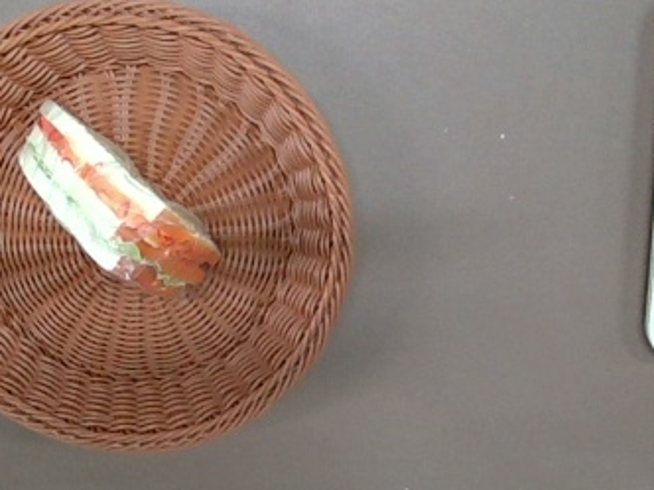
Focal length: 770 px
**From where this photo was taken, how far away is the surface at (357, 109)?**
That's 531 mm.

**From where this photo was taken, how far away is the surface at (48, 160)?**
That's 462 mm.

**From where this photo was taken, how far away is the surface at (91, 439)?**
That's 493 mm.

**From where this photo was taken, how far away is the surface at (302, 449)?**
That's 580 mm.

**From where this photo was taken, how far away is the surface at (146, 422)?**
That's 509 mm.

